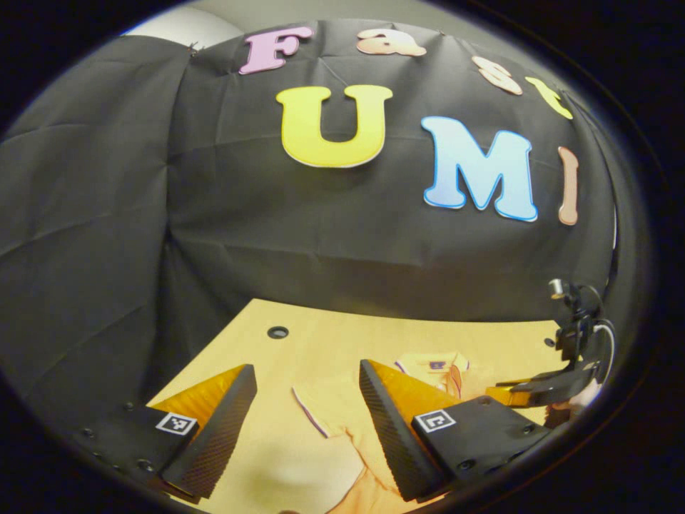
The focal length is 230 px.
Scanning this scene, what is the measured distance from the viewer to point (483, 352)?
0.49 m

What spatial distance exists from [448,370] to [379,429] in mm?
469

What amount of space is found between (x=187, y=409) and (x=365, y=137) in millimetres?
773

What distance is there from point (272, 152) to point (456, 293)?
0.79 m

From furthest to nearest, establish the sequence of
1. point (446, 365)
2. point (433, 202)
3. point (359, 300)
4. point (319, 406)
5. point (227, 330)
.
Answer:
point (359, 300) → point (433, 202) → point (227, 330) → point (446, 365) → point (319, 406)

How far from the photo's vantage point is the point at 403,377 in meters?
0.12

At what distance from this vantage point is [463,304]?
0.66m

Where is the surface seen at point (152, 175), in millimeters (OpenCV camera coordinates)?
(-785, -412, 659)

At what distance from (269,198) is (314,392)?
0.64 m

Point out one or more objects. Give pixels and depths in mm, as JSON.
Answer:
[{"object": "sleeve", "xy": [314, 407], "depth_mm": 331}, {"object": "tabletop", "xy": [307, 343], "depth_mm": 535}, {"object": "shirt", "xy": [342, 417], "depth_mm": 312}]

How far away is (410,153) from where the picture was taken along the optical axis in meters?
0.62

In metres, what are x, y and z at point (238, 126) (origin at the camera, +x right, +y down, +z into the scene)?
(-0.369, -0.573, 0.672)

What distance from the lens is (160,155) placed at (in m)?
0.68

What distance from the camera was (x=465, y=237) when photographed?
620 millimetres

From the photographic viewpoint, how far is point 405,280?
0.68 metres

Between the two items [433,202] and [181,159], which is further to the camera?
[181,159]

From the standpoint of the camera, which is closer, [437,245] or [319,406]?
[319,406]

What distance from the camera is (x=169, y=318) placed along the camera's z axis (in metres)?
0.77
